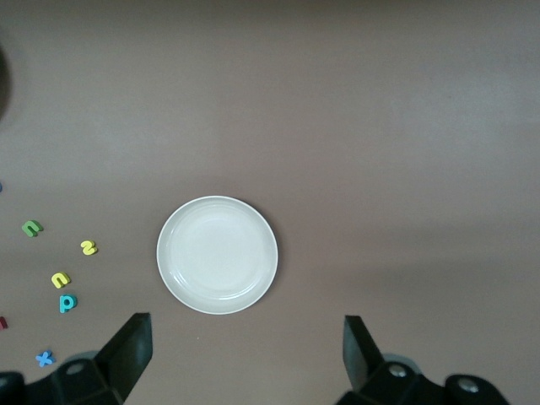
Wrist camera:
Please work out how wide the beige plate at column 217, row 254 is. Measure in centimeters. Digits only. 20.1
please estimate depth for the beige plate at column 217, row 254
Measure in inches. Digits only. 21.8
